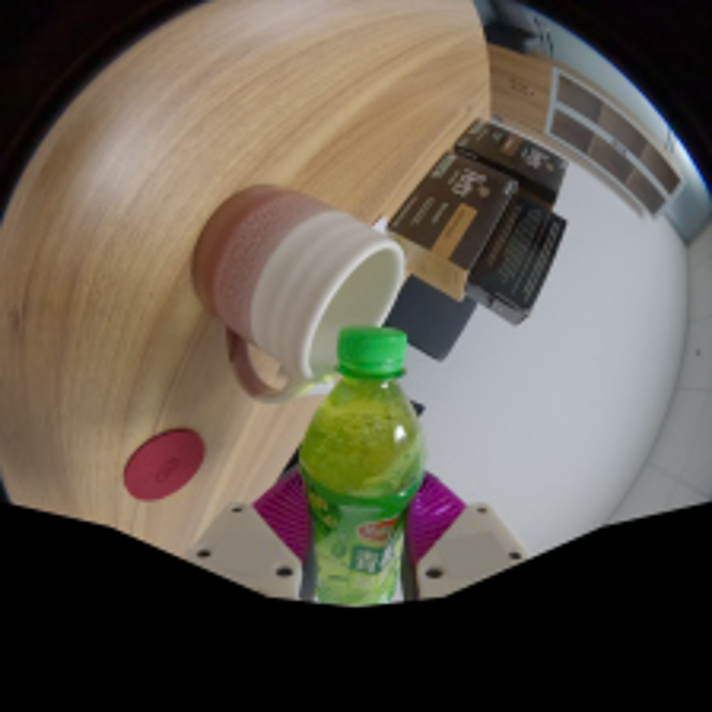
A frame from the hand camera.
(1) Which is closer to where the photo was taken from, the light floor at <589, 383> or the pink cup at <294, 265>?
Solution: the pink cup
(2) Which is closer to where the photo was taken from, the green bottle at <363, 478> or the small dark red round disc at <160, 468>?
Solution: the green bottle
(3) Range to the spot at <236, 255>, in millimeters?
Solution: 102 millimeters
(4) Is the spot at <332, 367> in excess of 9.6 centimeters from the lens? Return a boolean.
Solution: true
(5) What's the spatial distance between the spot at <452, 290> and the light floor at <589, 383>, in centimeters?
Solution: 153.2 centimeters
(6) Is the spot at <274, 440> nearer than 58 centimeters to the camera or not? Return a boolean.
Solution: true
